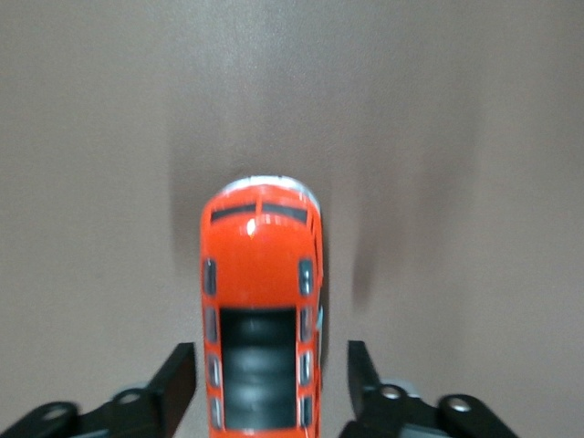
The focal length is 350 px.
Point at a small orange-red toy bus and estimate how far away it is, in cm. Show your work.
Location: (260, 224)
Edges: (202, 307), (319, 307)
Apparent size = 319 - 202 = 117 px
Physical size ~ 4.8 cm
Depth = focal length * physical size / apparent size = 350 * 4.8 / 117 = 14.4 cm
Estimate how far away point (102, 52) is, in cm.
15.8
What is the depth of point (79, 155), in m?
0.165
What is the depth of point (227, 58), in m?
0.158
